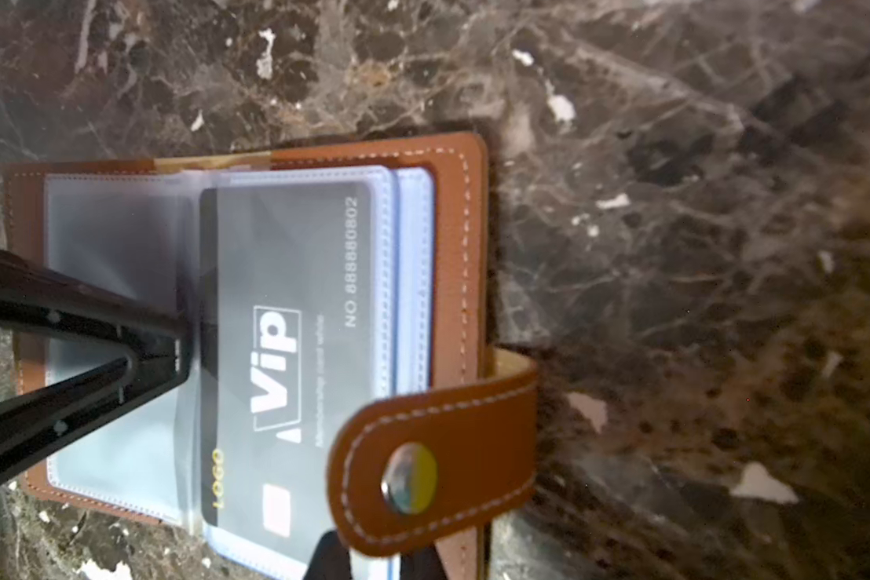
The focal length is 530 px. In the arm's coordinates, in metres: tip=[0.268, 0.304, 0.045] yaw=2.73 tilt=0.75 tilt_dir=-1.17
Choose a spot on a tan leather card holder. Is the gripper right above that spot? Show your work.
Tan leather card holder: pixel (462, 223)
Spot straight below the gripper: (438, 495)
Gap right in the image: about 0.010 m
Gap up in the image: about 0.057 m
Image right, in the arm's axes = (cos(yaw), sin(yaw)) = (cos(2.73), sin(2.73)) = (-0.916, 0.400)
Image up, in the arm's axes = (-sin(yaw), cos(yaw)) = (-0.400, -0.916)
Move = gap right * image right + gap up * image up = 0.010 * (-0.916, 0.400) + 0.057 * (-0.400, -0.916) = (-0.032, -0.048) m
New position = tip + move = (0.268, 0.304) + (-0.032, -0.048) = (0.236, 0.256) m
Distance to move = sqrt((-0.032)^2 + (-0.048)^2) = 0.058 m
Lined up (within 0.02 m)? 0.058 >= 0.02, so no
